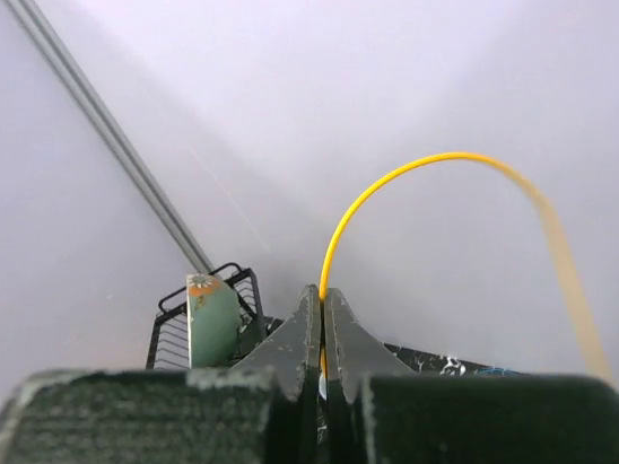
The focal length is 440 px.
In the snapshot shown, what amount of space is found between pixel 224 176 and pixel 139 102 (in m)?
0.18

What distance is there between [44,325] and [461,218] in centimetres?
71.5

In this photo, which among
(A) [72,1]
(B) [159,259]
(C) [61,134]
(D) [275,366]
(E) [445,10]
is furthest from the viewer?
(B) [159,259]

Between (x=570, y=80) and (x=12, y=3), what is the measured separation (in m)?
0.82

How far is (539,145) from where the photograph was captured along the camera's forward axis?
1.435ft

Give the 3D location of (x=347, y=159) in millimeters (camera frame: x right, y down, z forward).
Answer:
(50, -95, 584)

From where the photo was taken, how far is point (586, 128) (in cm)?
40.3

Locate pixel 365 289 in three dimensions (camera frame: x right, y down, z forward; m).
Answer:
(0.098, 0.101, 0.771)

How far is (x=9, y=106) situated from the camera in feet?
2.38

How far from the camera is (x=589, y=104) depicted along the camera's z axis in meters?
0.39

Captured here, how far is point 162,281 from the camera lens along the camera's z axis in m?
0.95

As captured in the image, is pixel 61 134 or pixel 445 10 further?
pixel 61 134

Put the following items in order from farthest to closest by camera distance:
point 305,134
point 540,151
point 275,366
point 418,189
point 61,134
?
point 61,134 → point 305,134 → point 418,189 → point 540,151 → point 275,366

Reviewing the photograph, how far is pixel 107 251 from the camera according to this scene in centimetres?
85.9

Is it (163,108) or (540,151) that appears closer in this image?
(540,151)

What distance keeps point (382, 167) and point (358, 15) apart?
0.18 meters

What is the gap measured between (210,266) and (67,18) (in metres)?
0.55

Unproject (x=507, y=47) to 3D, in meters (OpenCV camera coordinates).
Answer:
(0.181, -0.168, 0.395)

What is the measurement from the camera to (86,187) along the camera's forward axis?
82.3 cm

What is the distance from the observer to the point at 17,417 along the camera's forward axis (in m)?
0.03

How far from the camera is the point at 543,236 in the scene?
0.51m

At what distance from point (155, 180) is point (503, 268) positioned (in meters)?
0.66

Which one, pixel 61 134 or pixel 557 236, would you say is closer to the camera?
pixel 557 236
